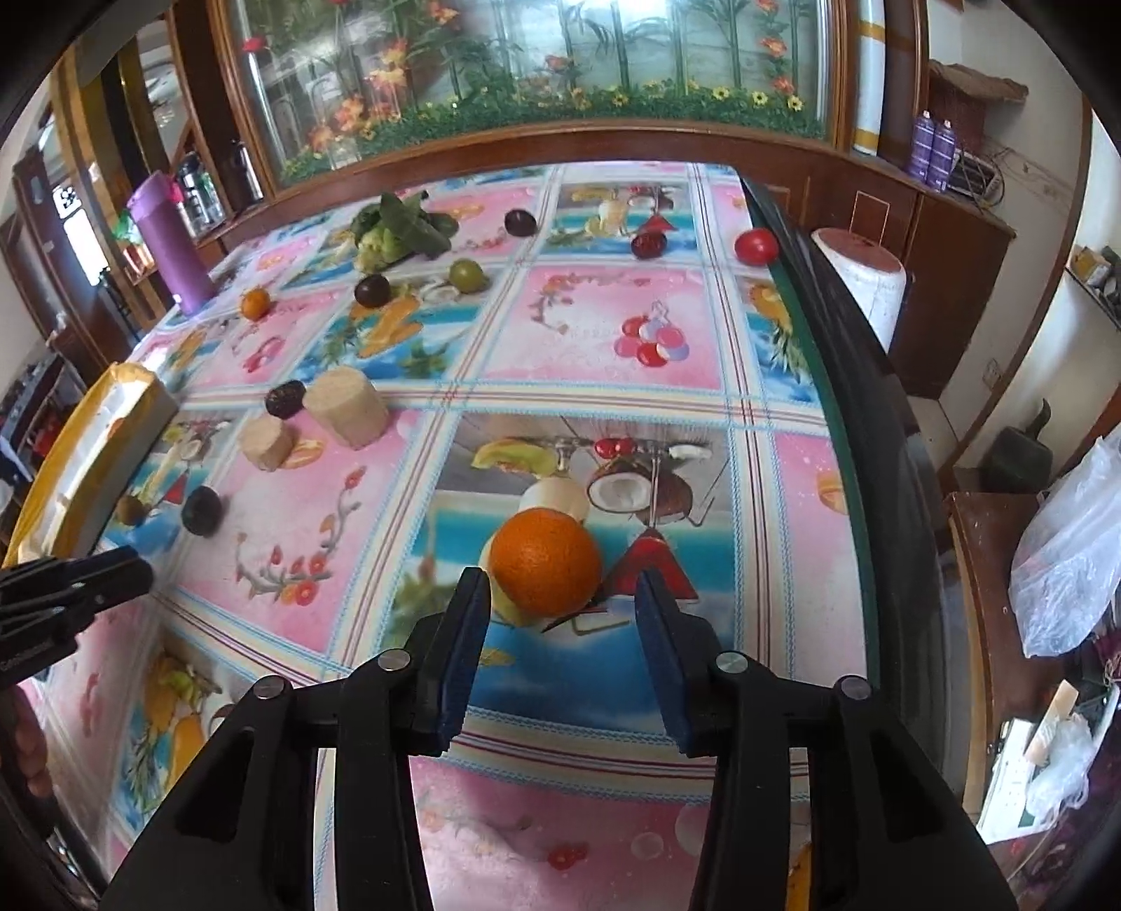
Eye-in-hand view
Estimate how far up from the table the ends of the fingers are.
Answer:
1.6 centimetres.
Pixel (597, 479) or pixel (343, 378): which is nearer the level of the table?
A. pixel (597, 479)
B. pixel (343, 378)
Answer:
A.
